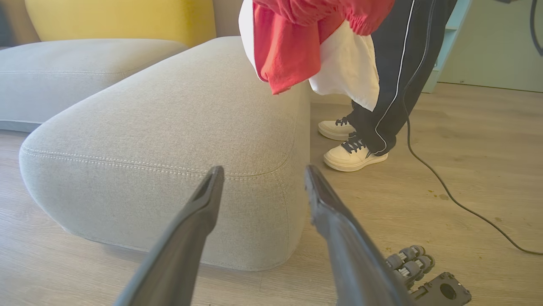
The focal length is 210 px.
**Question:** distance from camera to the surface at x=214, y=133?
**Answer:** 0.347 m.

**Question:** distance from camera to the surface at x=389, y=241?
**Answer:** 0.587 m.

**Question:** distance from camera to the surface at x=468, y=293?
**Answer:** 0.323 m.

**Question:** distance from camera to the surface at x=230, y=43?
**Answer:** 0.901 m.

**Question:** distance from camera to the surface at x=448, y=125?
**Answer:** 1.128 m.

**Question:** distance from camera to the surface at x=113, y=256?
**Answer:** 0.532 m.

